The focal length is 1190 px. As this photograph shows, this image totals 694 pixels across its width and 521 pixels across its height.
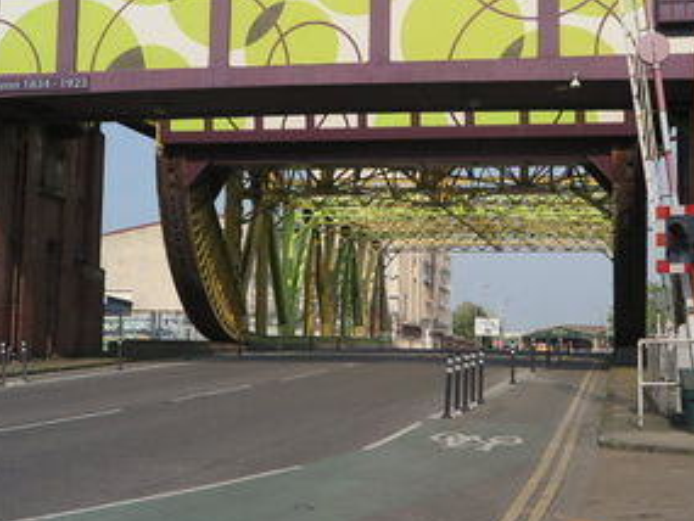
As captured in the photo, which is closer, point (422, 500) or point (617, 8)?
point (422, 500)

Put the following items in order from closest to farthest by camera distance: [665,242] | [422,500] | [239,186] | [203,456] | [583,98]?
[422,500], [203,456], [665,242], [583,98], [239,186]

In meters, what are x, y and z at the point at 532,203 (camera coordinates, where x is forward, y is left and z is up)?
(64.42, -10.02, 3.10)

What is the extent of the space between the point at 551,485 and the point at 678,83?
17193 mm

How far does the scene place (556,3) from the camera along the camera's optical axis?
2755 cm

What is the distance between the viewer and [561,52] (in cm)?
2747

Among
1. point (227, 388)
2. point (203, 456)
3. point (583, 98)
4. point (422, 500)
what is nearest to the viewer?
point (422, 500)

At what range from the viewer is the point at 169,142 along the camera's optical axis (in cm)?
4117

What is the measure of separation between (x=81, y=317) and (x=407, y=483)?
28.5 meters

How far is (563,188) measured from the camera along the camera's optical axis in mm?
50235

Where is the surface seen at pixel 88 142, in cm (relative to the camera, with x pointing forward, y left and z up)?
(3970, 856, 393)

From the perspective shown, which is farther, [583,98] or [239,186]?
[239,186]

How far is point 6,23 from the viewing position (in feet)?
99.3

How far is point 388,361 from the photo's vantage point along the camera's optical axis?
38.7 m

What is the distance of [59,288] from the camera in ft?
121

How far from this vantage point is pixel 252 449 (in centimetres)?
1475

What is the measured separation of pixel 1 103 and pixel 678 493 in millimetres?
24350

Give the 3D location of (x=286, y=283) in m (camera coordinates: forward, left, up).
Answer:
(63.05, 3.20, -1.20)

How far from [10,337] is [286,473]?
22799 mm

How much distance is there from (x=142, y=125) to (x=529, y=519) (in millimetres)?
31912

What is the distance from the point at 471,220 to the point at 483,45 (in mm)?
46057

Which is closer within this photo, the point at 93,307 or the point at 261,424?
the point at 261,424

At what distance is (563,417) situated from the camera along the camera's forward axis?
66.2 feet
